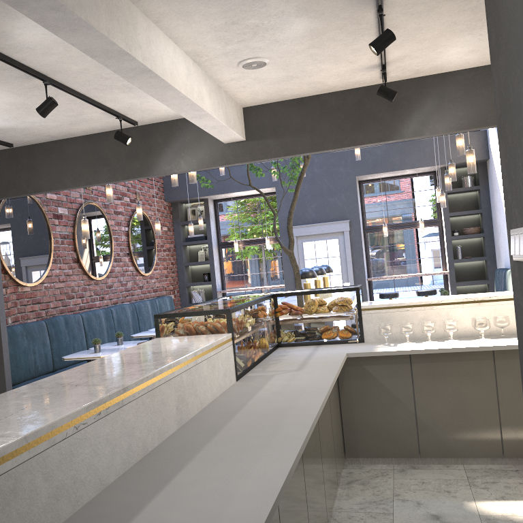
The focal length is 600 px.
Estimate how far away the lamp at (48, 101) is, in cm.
419.9
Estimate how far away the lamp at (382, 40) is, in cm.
354.6
